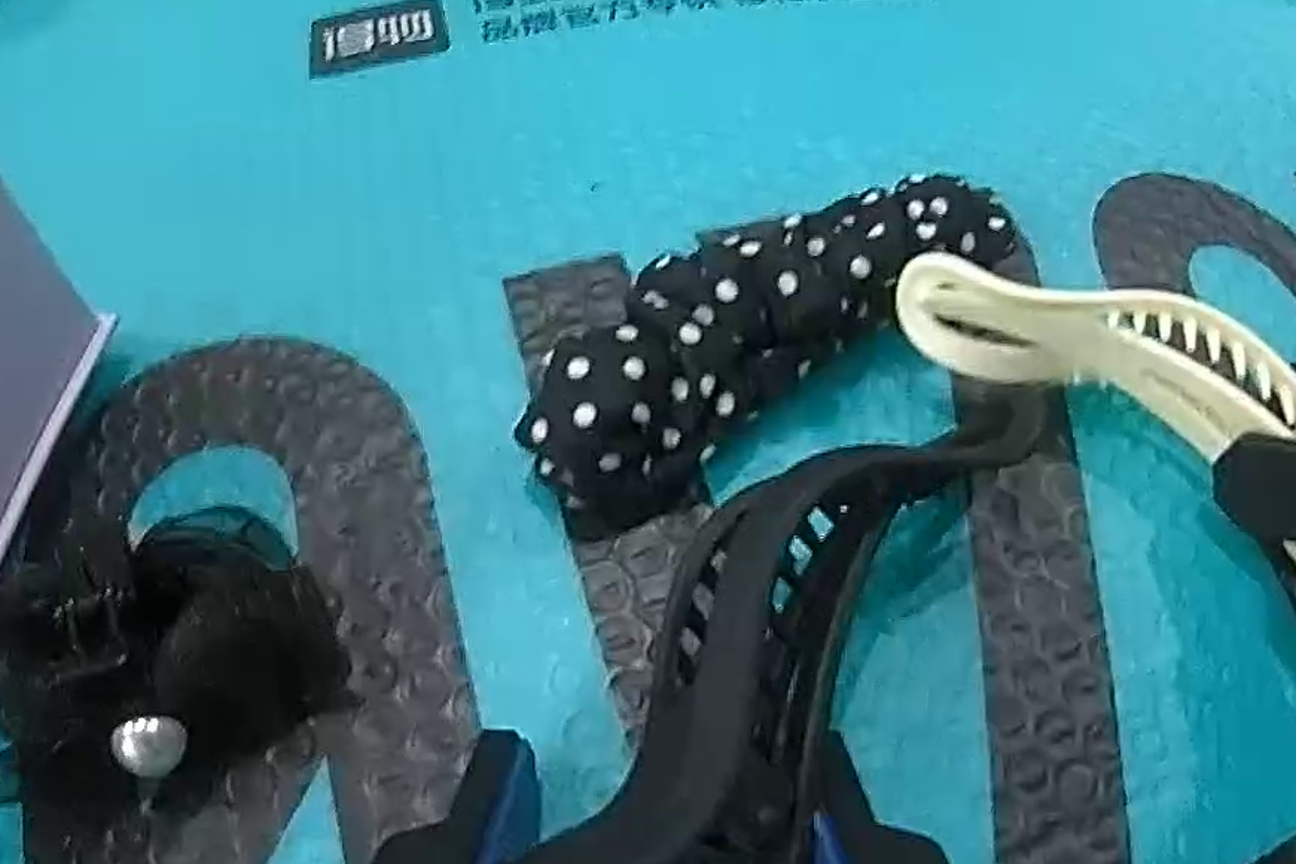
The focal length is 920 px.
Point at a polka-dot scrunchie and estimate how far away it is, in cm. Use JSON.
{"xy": [737, 318], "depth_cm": 14.6}
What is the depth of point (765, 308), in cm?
14.8
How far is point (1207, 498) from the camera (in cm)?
15.3
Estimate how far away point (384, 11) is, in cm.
22.9
